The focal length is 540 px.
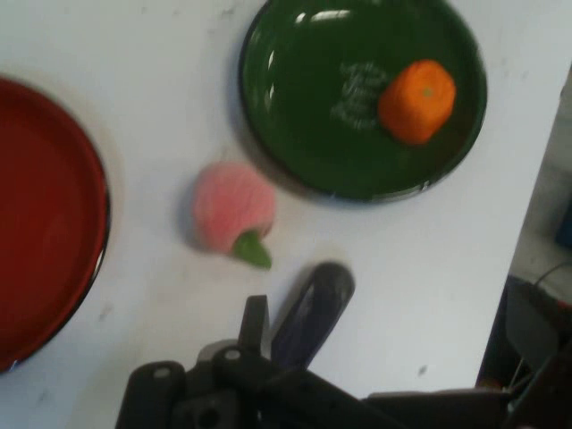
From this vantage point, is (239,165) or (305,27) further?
(305,27)

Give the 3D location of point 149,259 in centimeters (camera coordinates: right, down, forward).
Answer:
(-11.4, 3.8, 45.3)

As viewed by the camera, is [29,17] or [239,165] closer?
[239,165]

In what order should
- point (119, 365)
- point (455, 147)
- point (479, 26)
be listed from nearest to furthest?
point (119, 365) → point (455, 147) → point (479, 26)

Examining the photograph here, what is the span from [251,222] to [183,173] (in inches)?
3.69

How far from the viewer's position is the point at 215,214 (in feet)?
1.355

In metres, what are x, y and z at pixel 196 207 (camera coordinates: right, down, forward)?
(-0.070, -0.005, 0.417)

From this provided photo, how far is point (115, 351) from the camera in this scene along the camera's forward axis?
0.433m

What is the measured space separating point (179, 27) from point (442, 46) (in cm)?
24.7

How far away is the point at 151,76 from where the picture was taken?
49.0 centimetres

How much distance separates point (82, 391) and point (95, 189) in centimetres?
15.7

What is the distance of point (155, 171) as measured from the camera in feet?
1.546

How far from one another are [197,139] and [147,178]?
0.056 metres

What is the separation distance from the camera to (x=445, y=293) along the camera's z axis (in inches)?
18.58

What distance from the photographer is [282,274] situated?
18.16 inches

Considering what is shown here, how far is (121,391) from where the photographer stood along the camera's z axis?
1.396 feet

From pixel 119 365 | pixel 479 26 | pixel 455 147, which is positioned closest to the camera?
pixel 119 365

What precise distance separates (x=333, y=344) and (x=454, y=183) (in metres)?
0.184

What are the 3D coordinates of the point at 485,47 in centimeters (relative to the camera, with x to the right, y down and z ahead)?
(19.4, -16.2, 53.1)

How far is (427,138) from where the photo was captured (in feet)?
1.593

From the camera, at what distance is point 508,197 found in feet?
1.635

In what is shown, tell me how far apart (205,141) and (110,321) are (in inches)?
6.77

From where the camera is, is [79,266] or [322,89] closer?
[79,266]
